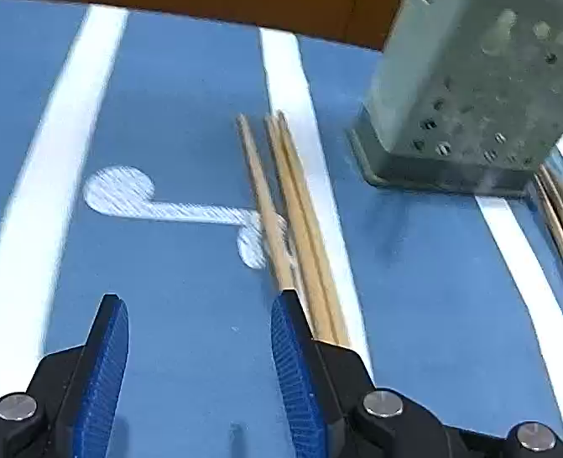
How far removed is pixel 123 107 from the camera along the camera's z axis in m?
0.28

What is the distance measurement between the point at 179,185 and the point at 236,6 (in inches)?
50.24

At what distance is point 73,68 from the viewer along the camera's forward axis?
29.4 centimetres

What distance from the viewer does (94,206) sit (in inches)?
8.99

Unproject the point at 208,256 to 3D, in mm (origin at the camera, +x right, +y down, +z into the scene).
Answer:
(-32, 12, 230)

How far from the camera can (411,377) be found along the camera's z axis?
0.708 ft

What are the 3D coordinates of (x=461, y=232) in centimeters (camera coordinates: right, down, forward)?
(10.6, 0.4, 29.2)

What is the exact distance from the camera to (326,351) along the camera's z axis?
101mm

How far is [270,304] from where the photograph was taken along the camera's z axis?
22.2 cm

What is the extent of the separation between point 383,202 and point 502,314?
0.09 metres

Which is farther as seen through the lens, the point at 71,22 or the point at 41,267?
the point at 71,22

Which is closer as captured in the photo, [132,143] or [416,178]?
[132,143]

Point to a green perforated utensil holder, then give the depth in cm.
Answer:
(488, 78), 24.9 cm

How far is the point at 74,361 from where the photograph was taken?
0.294 feet

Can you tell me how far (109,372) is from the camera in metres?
0.10

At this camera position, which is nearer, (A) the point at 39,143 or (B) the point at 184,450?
(B) the point at 184,450

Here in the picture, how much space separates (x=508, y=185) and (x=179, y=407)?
0.838 feet

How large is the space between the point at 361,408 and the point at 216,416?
0.11 metres
